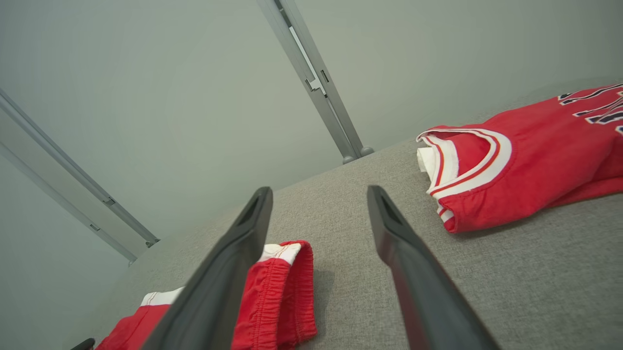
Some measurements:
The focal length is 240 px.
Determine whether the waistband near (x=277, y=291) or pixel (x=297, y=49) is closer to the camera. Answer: the waistband near (x=277, y=291)
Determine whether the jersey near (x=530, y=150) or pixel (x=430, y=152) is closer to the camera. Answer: the jersey near (x=530, y=150)
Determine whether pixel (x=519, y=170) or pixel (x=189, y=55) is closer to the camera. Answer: pixel (x=519, y=170)
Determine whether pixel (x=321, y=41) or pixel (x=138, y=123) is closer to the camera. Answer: pixel (x=321, y=41)
